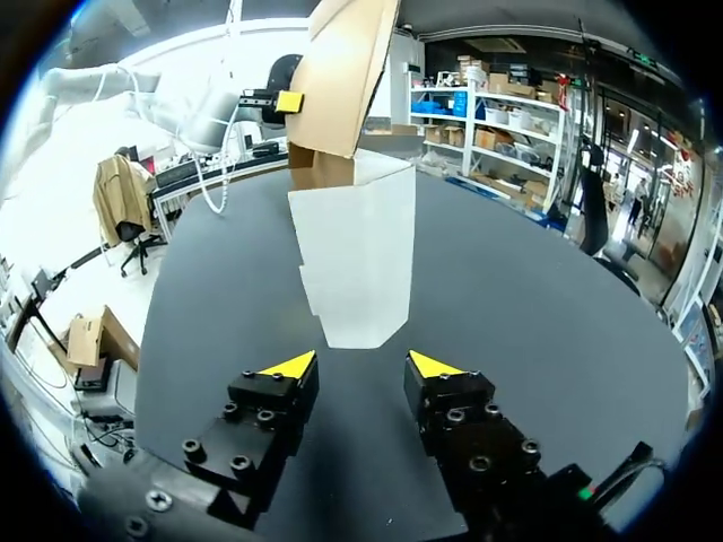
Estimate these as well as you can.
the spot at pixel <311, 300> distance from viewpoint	154 millimetres
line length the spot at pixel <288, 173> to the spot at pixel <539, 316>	761 millimetres
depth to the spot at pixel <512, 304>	226 millimetres
